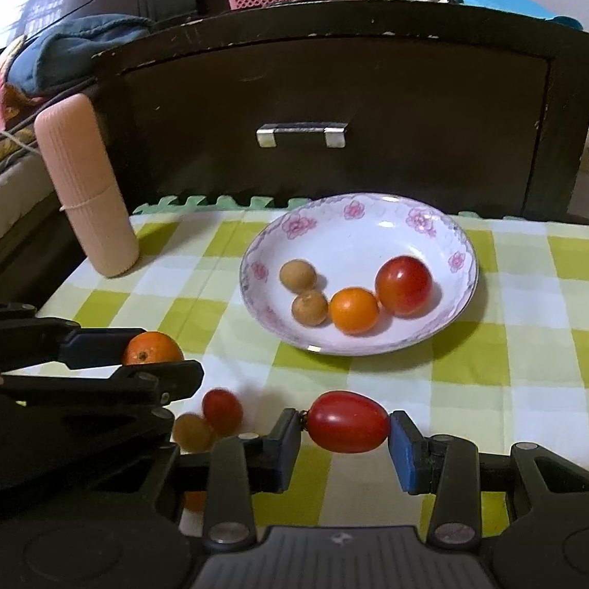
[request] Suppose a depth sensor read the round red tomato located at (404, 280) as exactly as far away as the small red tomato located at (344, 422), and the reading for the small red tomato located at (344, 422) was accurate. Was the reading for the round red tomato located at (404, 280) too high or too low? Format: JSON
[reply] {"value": "too low"}
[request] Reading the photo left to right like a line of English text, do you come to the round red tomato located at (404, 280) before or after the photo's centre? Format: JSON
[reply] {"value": "after"}
